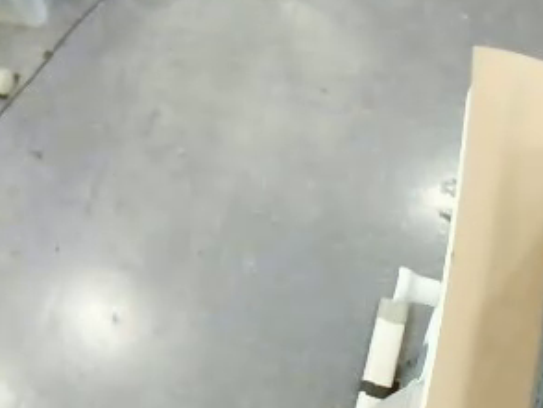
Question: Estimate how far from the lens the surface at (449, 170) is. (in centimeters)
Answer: 143.2

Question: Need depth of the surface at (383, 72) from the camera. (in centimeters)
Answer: 151.7

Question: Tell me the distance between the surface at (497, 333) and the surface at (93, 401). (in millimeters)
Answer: 995

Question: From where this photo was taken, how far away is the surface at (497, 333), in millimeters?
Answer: 435

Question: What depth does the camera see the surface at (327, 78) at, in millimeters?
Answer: 1507

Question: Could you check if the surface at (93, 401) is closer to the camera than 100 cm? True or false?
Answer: False.

